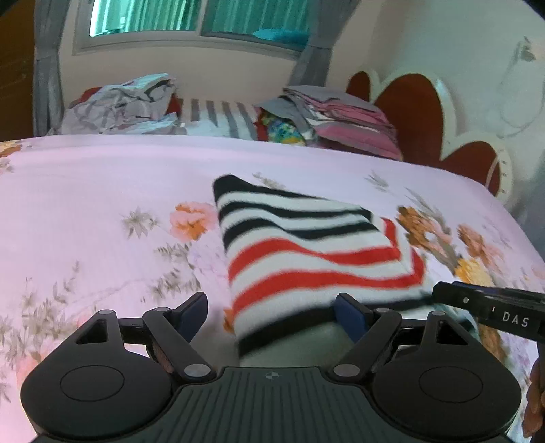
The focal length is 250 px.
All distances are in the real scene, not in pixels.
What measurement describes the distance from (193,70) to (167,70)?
174 mm

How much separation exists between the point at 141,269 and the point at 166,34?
1675 mm

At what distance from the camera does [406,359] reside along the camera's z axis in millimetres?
60

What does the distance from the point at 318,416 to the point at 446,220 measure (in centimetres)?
52.8

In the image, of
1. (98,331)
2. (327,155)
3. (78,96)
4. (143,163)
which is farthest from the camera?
(78,96)

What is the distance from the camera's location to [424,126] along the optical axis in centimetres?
106.3

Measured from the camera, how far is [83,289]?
0.593ft

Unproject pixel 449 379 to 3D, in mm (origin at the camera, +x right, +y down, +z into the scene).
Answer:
(47, 38, 48)

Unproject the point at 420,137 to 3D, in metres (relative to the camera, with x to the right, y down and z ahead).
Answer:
(0.767, -0.511, 1.096)

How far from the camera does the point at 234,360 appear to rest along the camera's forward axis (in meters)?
0.18

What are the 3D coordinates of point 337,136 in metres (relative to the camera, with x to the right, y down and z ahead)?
(0.243, -0.372, 0.889)

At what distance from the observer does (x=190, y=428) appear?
0.04 metres

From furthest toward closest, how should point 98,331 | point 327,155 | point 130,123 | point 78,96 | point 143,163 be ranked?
1. point 78,96
2. point 130,123
3. point 327,155
4. point 143,163
5. point 98,331

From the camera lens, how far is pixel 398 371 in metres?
0.06

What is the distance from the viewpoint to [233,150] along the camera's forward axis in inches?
16.46

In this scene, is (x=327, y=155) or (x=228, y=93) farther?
(x=228, y=93)

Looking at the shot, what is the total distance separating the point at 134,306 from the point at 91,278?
53 mm

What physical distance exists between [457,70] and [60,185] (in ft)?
5.25

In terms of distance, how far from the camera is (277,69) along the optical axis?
4.907 feet

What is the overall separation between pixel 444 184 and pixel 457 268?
0.33 m

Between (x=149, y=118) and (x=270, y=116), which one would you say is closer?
(x=149, y=118)

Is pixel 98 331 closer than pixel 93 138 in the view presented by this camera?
Yes

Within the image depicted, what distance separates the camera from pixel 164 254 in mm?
237
